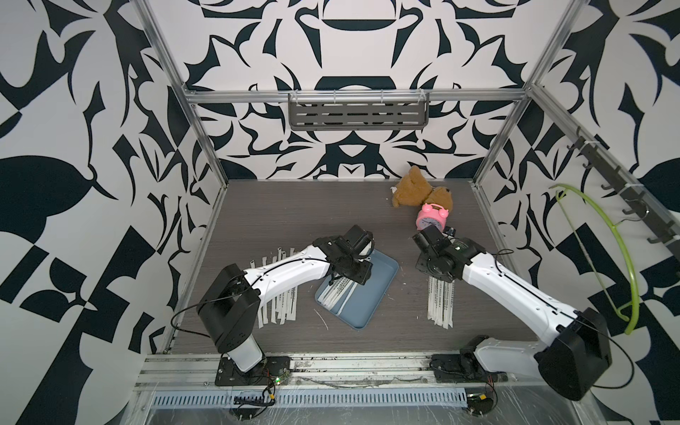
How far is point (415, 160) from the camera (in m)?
1.201
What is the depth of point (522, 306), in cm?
46.8
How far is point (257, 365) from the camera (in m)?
0.639
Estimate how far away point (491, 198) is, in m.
1.190
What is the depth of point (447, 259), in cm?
57.6
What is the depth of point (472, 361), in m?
0.663
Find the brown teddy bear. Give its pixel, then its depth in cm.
(414, 190), 107.6 cm
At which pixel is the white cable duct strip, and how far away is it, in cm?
(440, 396), 72.1 cm
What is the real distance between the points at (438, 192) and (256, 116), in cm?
76.3
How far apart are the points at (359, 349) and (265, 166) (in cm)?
84.0
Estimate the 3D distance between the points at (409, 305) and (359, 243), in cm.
35.9
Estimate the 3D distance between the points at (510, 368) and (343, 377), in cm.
41.9
